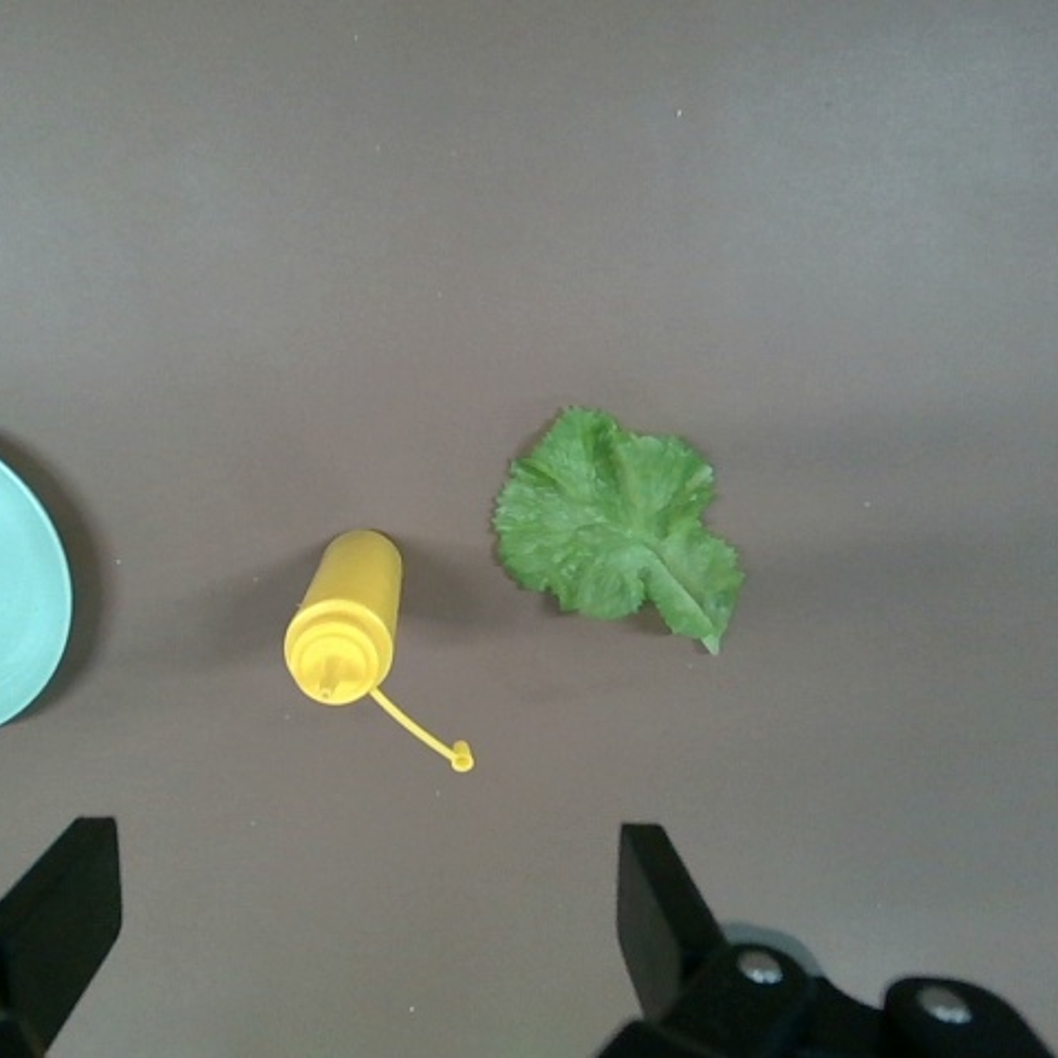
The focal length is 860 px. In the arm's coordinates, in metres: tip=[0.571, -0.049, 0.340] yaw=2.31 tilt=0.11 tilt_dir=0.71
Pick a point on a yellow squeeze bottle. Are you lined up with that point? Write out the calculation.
Yellow squeeze bottle: pixel (342, 629)
Going straight down, the gripper lands at: (409, 503)
Offset right in the picture ≈ -0.026 m
Offset up in the picture ≈ -0.025 m
Picture right, in the arm's axes = (cos(yaw), sin(yaw)) = (cos(2.31), sin(2.31)) = (-0.674, 0.739)
Picture up, in the arm's axes = (-sin(yaw), cos(yaw)) = (-0.739, -0.674)
Move = offset right × picture right + offset up × picture up = -0.026 × (-0.674, 0.739) + (-0.025) × (-0.739, -0.674) = (0.036, -0.002) m
Target = tip + move = (0.571, -0.049) + (0.036, -0.002) = (0.607, -0.051) m
Distance to move = √(0.036² + (-0.002)²) = 0.036 m
Lined up (within 0.02 m)? 0.036 ≥ 0.02, so no
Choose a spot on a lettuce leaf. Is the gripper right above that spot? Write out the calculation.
Lettuce leaf: pixel (600, 530)
Going straight down, the gripper lands at: (409, 503)
Offset right in the picture ≈ 0.110 m
Offset up in the picture ≈ -0.015 m
Picture right, in the arm's axes = (cos(yaw), sin(yaw)) = (cos(2.31), sin(2.31)) = (-0.674, 0.739)
Picture up, in the arm's axes = (-sin(yaw), cos(yaw)) = (-0.739, -0.674)
Move = offset right × picture right + offset up × picture up = 0.110 × (-0.674, 0.739) + (-0.015) × (-0.739, -0.674) = (-0.063, 0.091) m
Target = tip + move = (0.571, -0.049) + (-0.063, 0.091) = (0.508, 0.042) m
Distance to move = √((-0.063)² + 0.091²) = 0.111 m
Lined up (within 0.02 m)? 0.111 ≥ 0.02, so no
